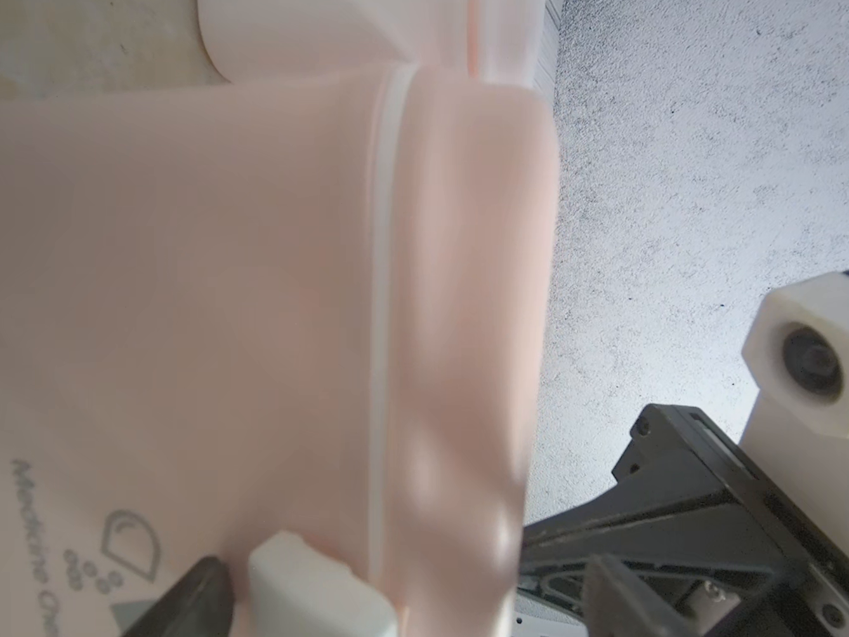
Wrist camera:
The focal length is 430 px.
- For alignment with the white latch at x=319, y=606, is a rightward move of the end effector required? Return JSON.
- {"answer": false}
